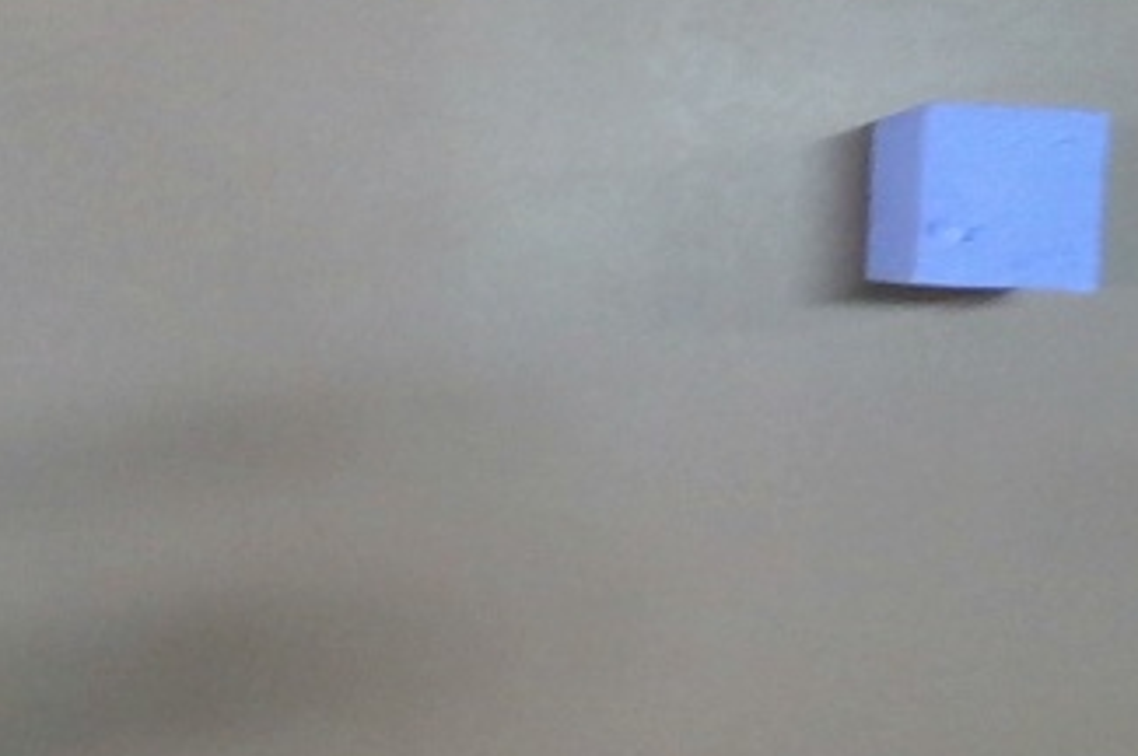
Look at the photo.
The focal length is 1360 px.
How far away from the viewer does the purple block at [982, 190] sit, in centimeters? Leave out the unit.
43.9
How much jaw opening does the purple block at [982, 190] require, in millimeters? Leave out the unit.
78
